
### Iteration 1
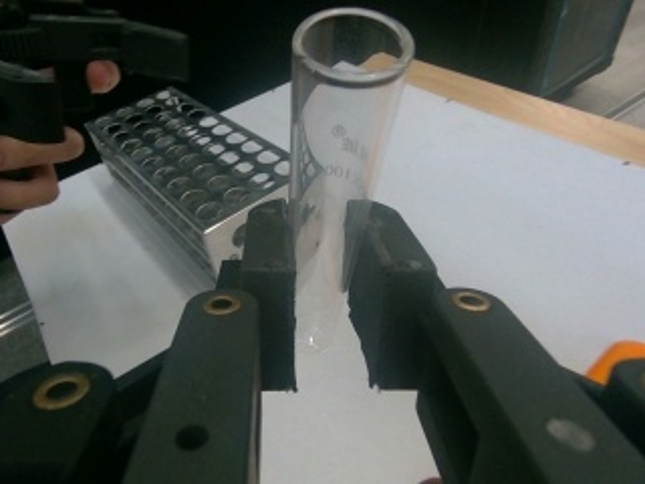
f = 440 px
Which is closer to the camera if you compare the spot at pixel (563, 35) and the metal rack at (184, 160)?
the metal rack at (184, 160)

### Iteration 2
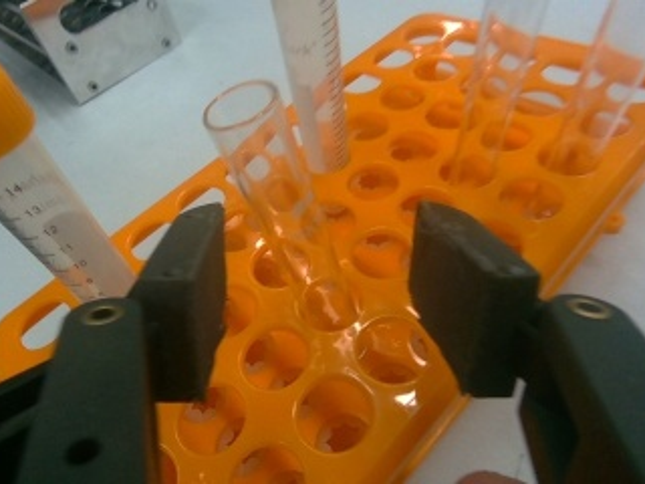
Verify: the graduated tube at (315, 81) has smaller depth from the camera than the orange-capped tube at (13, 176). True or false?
false
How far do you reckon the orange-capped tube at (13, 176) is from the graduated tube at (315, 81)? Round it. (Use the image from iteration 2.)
approx. 0.08 m
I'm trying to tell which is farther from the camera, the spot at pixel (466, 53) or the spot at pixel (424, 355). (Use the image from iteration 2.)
the spot at pixel (466, 53)

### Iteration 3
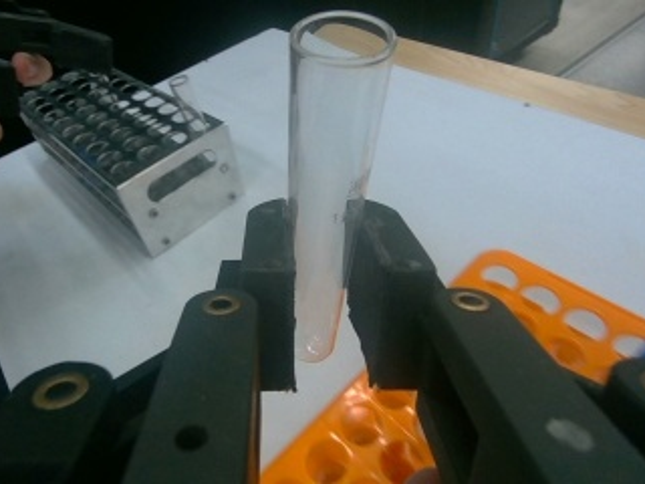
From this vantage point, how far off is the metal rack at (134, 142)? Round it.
approx. 0.34 m
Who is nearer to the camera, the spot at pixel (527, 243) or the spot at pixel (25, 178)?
the spot at pixel (527, 243)
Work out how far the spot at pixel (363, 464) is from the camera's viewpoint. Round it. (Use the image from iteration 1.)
approx. 0.25 m

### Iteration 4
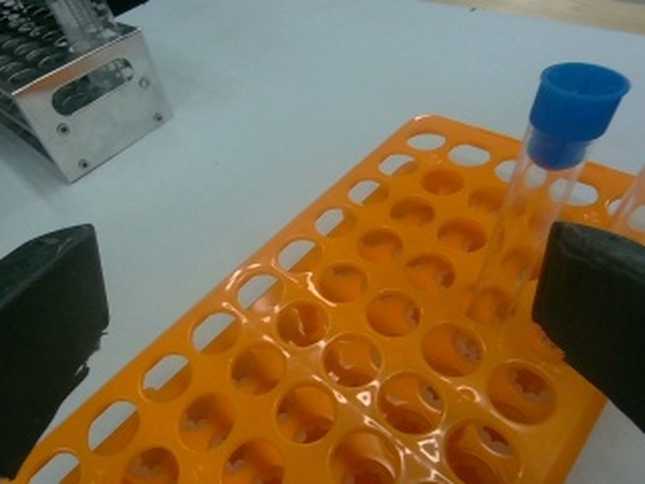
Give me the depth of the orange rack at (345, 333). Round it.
approx. 0.15 m
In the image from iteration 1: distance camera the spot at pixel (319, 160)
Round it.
approx. 0.07 m
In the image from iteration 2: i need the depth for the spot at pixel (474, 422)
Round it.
approx. 0.15 m

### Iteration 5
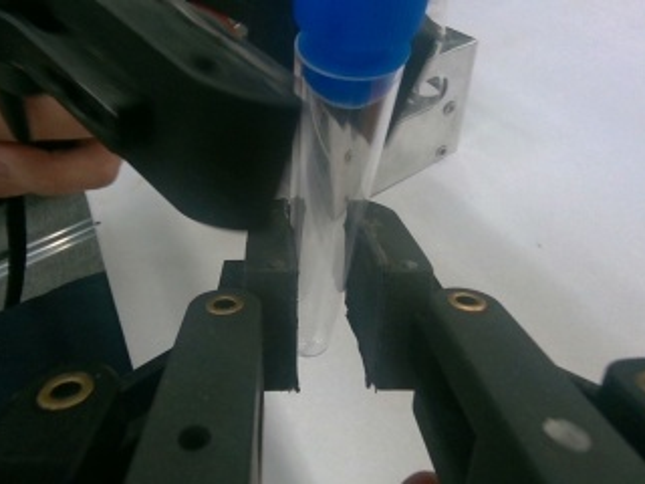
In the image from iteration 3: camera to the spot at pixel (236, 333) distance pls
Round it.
approx. 0.06 m
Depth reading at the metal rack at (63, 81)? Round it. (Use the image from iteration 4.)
approx. 0.28 m
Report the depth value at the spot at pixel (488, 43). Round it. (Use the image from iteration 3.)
approx. 1.60 m
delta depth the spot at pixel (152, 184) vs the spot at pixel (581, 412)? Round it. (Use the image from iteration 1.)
approx. 0.28 m
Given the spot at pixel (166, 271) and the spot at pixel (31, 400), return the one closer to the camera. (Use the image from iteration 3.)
the spot at pixel (31, 400)
